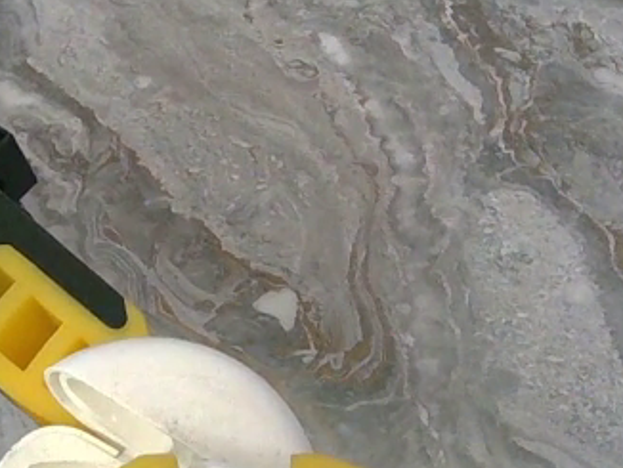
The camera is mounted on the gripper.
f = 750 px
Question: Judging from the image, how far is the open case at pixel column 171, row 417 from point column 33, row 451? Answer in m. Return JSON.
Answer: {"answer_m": 0.025}

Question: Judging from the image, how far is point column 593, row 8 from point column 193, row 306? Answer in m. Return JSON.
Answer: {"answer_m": 0.290}

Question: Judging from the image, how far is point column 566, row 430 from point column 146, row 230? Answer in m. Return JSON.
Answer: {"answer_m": 0.205}

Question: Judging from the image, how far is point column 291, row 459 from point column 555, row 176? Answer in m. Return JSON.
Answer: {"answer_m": 0.306}

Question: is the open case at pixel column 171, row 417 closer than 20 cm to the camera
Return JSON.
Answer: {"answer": true}

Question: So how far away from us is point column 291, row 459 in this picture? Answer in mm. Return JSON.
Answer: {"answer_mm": 91}

